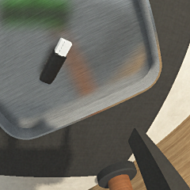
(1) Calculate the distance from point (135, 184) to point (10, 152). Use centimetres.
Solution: Around 46.4 centimetres, point to point.
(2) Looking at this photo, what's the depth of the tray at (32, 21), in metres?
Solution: About 0.154 metres.
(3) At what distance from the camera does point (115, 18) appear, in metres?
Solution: Point (115, 18) sits about 0.177 metres away.
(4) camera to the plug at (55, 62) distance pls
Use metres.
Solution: It's 0.173 metres away.
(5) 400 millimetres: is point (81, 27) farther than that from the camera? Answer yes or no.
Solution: No.
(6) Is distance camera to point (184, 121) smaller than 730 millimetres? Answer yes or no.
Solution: Yes.
